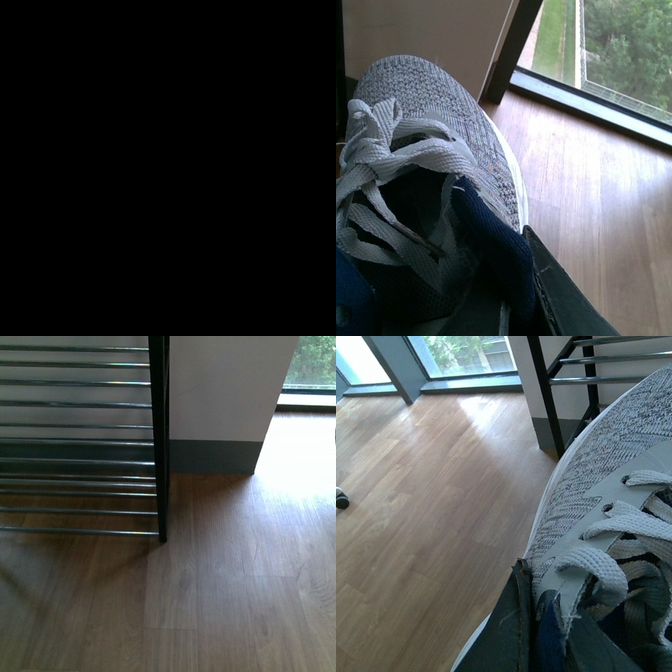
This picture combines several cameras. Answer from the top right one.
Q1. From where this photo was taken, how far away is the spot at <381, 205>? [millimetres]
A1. Approx. 99 millimetres

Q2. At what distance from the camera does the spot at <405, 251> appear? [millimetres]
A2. Approx. 98 millimetres

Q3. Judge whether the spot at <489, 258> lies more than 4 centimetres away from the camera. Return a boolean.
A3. True

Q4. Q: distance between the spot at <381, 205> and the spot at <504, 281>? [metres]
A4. Approx. 0.050 metres

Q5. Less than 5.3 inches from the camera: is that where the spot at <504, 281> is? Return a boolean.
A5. True

